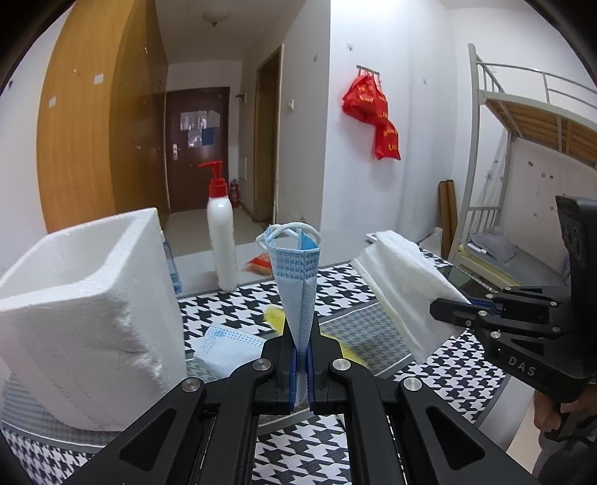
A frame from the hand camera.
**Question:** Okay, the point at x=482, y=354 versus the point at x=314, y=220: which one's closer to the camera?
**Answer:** the point at x=482, y=354

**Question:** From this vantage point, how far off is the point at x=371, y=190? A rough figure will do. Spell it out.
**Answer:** one hundred fifty-five centimetres

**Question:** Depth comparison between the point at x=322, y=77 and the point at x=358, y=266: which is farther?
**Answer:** the point at x=322, y=77

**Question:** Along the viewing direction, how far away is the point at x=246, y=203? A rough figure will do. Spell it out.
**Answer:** three hundred twenty-one centimetres

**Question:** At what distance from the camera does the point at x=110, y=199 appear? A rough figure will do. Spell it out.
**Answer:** ninety-three centimetres

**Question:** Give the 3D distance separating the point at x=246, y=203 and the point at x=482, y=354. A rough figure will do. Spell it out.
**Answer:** three hundred twenty-nine centimetres

